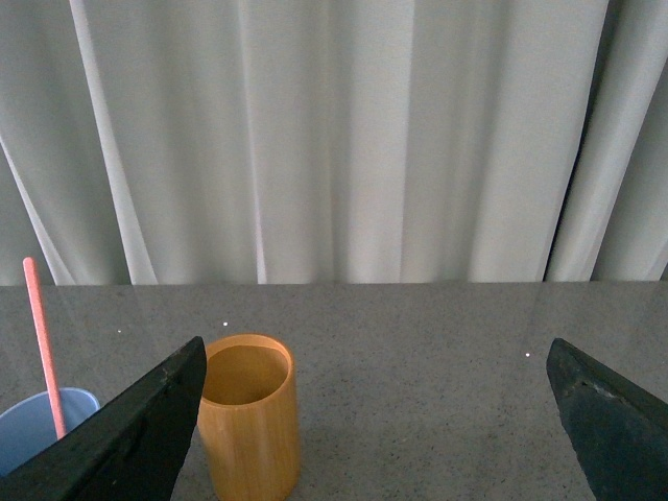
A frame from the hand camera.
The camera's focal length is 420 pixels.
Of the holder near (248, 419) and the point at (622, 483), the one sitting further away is the holder near (248, 419).
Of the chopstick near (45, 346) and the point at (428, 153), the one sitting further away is the point at (428, 153).
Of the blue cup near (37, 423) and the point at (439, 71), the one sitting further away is the point at (439, 71).
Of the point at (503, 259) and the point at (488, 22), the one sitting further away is the point at (503, 259).
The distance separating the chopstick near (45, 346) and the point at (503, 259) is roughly 58.8 centimeters.
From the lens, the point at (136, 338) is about 54.9 centimeters away.
